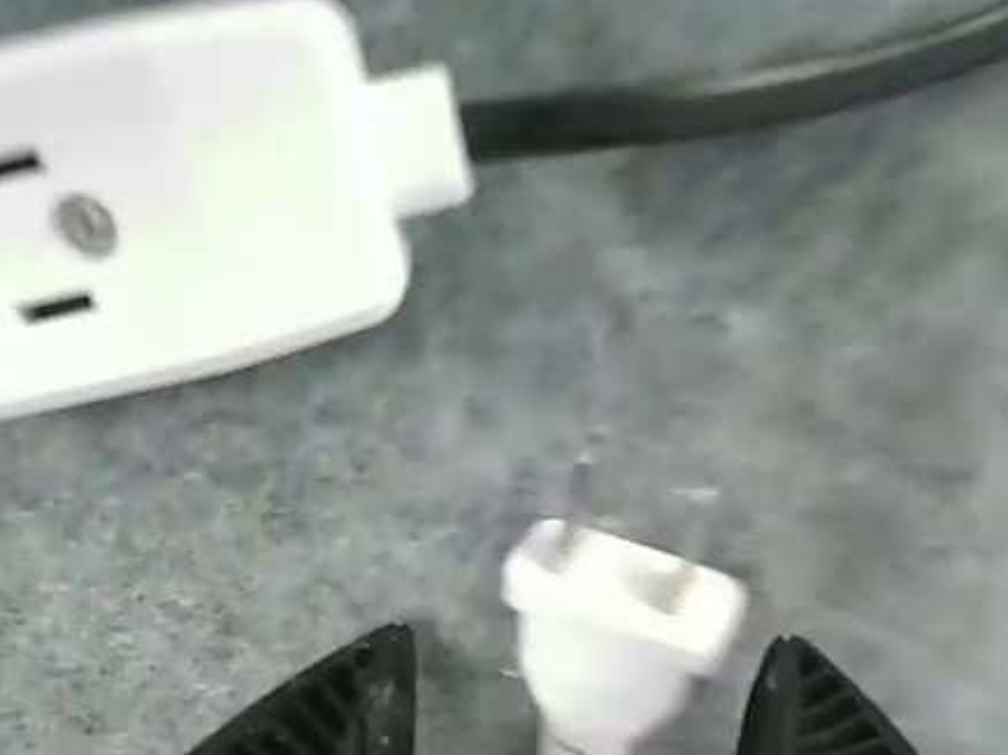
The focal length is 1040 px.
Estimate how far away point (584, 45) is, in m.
0.102
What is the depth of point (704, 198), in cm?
10.7
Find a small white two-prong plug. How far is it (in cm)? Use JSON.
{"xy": [616, 630], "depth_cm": 11.4}
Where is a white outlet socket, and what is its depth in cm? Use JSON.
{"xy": [87, 205], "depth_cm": 8.7}
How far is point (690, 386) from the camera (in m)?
0.114
